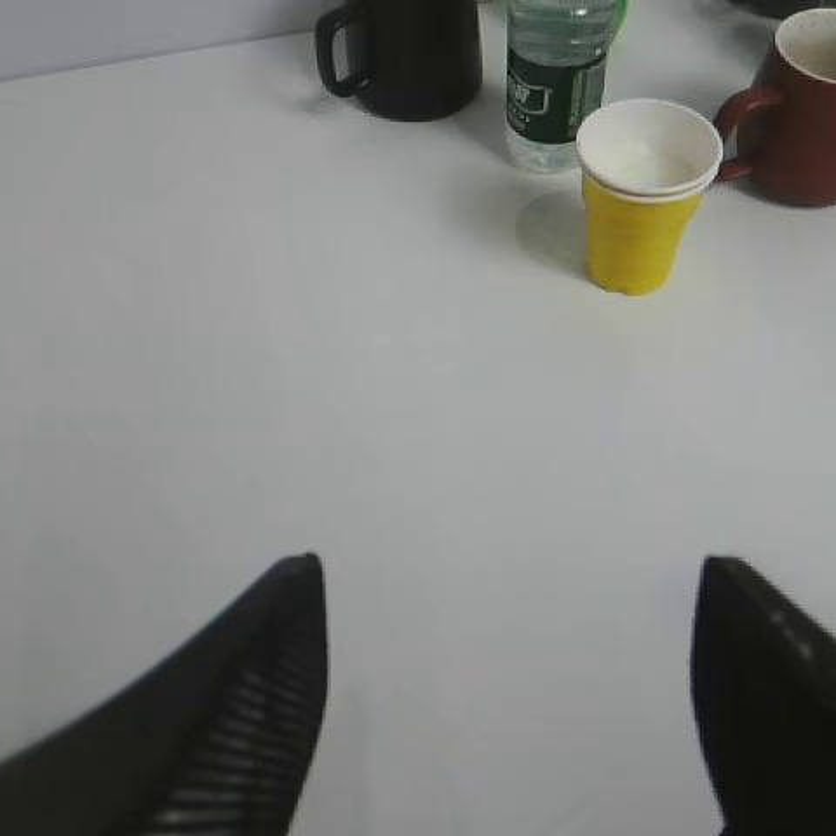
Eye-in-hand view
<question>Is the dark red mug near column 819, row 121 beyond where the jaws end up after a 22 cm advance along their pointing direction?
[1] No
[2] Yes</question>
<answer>[2]</answer>
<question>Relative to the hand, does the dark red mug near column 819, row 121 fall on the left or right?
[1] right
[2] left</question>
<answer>[1]</answer>
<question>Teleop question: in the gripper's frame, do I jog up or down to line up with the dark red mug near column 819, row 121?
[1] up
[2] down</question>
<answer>[1]</answer>
